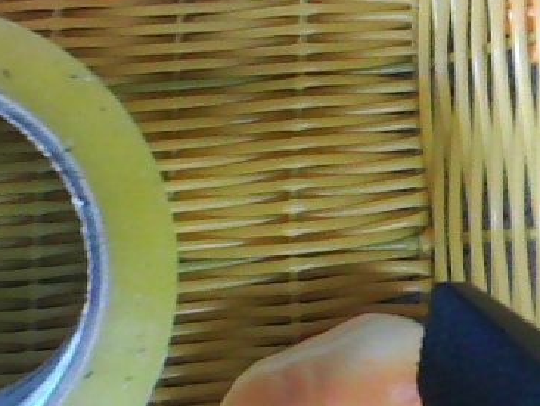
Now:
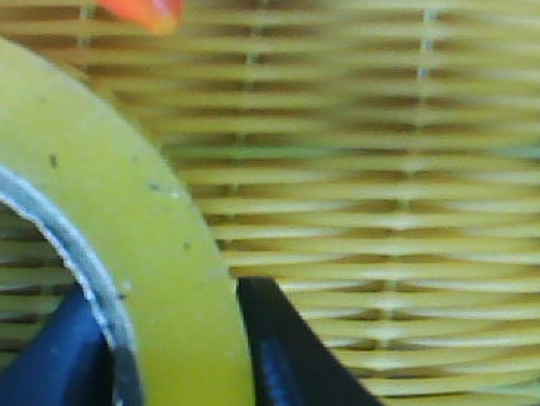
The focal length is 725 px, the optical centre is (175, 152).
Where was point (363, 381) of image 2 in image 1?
[281, 245]
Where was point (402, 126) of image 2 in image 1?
[290, 57]
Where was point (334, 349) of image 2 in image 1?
[257, 225]
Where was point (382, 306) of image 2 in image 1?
[290, 189]
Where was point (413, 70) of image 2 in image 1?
[296, 18]
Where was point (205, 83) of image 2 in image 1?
[149, 38]
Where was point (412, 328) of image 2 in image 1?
[313, 204]
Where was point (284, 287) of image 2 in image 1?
[217, 182]
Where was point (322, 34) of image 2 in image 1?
out of view
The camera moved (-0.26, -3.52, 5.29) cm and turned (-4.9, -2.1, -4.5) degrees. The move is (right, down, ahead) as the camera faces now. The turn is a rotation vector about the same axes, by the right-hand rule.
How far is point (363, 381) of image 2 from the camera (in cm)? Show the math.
Match in image 1: (281, 245)
Lens distortion: small
Without the rotation = (281, 245) rotated by (4.9, 2.1, 4.5) degrees = (302, 192)
Disparity in y = 192 - 381 = -189 px
Pixels from centre = 192 - 152 = 40 px
Depth = (focal length × move down - pixels from centre × move ahead) / disparity = (725 × (-3.52) - 40 × 5.29) / (-189) = (-2552 - 211.6) / (-189) = -2763.6 / (-189) = 14.6 cm
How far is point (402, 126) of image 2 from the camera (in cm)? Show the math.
Match in image 1: (290, 57)
Lens distortion: small
Without the rotation = (290, 57) rotated by (4.9, 2.1, 4.5) degrees = (329, 3)
Disparity in y = 3 - 126 = -123 px
Pixels from centre = 3 - 152 = -149 px
Depth = (focal length × move down - pixels from centre × move ahead) / disparity = (725 × (-3.52) - (-149) × 5.29) / (-123) = (-2552 - (-788.21)) / (-123) = -1763.79 / (-123) = 14.3 cm
